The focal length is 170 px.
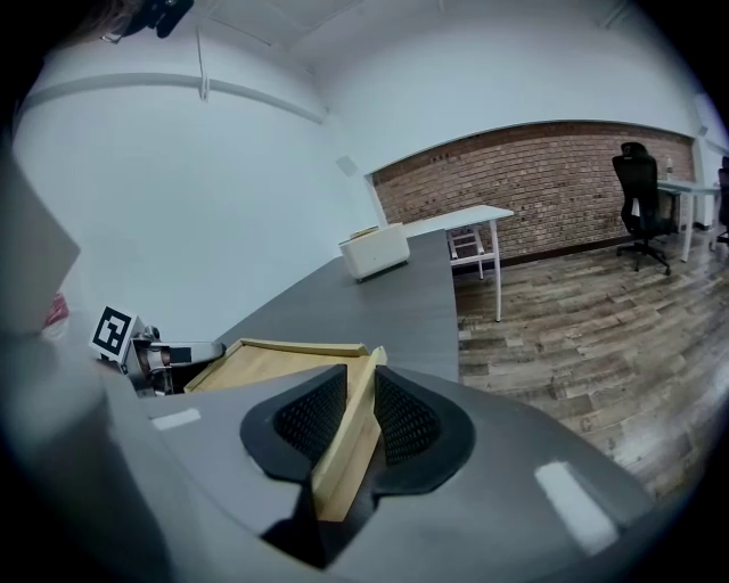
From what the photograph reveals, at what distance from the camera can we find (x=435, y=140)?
4.152 ft

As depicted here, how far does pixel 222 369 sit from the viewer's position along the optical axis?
0.598ft

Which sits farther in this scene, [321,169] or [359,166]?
[359,166]

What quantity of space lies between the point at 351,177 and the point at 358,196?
230 millimetres

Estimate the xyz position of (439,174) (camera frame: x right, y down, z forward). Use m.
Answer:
(0.787, -1.168, 1.499)

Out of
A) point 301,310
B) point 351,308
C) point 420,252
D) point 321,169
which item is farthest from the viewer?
point 321,169

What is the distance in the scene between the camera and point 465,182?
143.3cm

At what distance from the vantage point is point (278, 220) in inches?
35.35

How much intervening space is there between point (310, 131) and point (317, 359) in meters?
1.927

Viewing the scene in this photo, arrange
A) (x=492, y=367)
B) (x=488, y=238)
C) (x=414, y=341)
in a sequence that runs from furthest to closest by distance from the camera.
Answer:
1. (x=488, y=238)
2. (x=492, y=367)
3. (x=414, y=341)

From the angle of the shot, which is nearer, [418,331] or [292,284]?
[418,331]

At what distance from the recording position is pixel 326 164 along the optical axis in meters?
1.384

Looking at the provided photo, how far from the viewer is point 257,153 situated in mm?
786

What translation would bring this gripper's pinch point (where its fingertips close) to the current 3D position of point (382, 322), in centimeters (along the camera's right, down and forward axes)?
(4.2, 0.9, 19.4)

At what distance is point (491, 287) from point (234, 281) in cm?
194.9

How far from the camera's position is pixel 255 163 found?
2.545ft

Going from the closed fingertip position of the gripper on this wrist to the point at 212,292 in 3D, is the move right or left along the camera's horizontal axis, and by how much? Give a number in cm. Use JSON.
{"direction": "left", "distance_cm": 59.7}

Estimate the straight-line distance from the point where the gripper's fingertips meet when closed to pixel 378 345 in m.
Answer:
0.149

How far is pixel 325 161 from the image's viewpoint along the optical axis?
1378 mm

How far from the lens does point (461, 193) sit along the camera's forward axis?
149.5 cm

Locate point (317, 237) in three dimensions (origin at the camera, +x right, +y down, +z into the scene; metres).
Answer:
(-0.319, -0.356, 1.160)

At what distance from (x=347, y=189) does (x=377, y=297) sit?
1.652 m

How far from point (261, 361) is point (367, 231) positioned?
1.668 feet

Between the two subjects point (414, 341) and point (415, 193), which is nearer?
point (414, 341)

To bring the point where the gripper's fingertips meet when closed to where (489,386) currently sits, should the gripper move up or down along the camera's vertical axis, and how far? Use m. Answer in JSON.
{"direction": "down", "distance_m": 0.456}

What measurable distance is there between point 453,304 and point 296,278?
875 mm

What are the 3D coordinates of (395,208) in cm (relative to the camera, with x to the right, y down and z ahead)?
(37.9, -90.6, 184.6)
